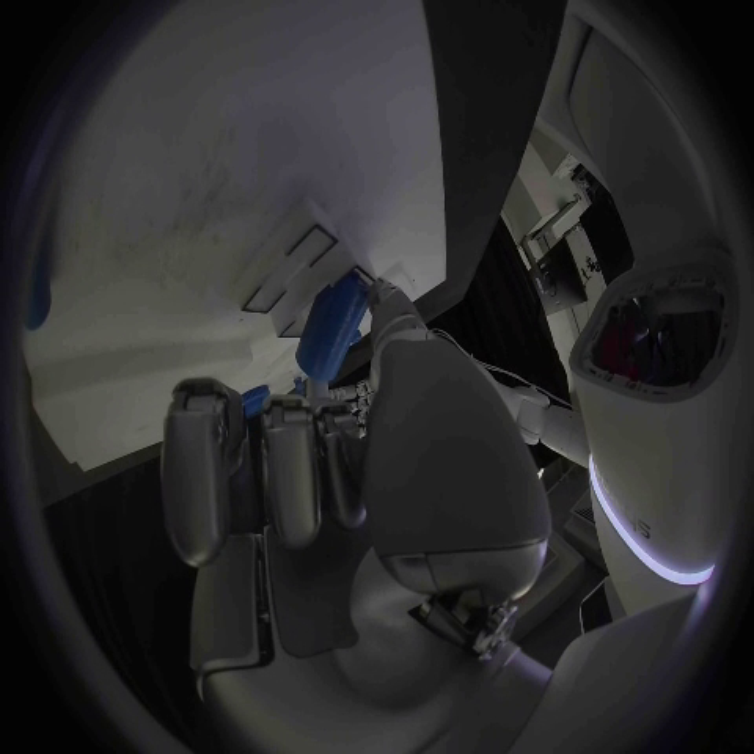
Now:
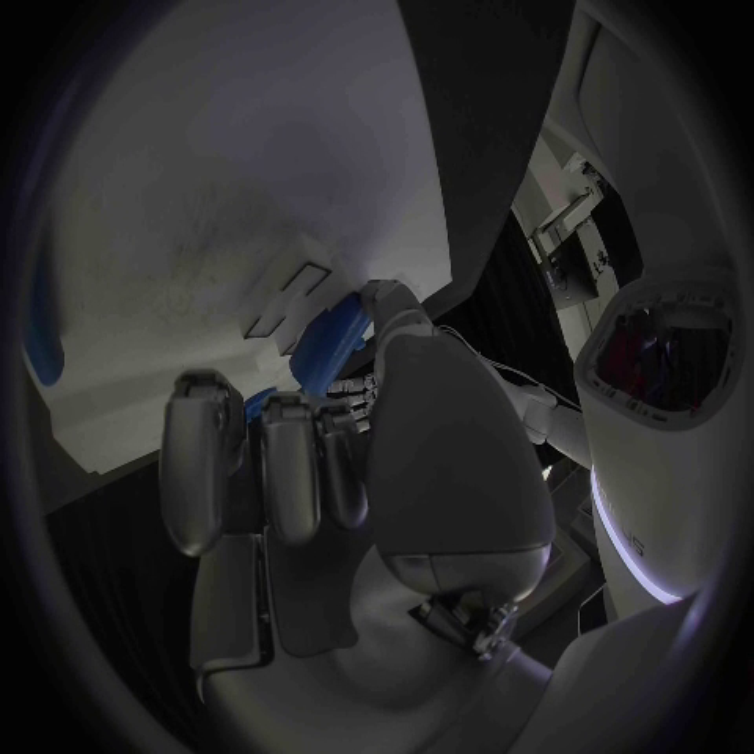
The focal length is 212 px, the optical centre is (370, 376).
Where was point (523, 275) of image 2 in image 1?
[513, 281]
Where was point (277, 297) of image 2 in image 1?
[281, 264]
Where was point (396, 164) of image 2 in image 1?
[404, 139]
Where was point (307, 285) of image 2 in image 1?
[311, 255]
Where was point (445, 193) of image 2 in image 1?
[446, 179]
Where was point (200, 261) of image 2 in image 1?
[205, 213]
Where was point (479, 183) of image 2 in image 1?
[478, 172]
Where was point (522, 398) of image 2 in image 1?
[515, 399]
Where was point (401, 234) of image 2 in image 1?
[403, 218]
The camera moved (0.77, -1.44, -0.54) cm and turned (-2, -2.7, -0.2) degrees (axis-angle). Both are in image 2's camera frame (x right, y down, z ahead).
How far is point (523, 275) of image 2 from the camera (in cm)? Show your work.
Match in image 1: (513, 281)
Lens distortion: too large to triangulate
Estimated depth ~ 103.6 cm
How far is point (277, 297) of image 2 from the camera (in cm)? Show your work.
Match in image 1: (281, 264)
Lens distortion: too large to triangulate
Estimated depth ~ 9.2 cm
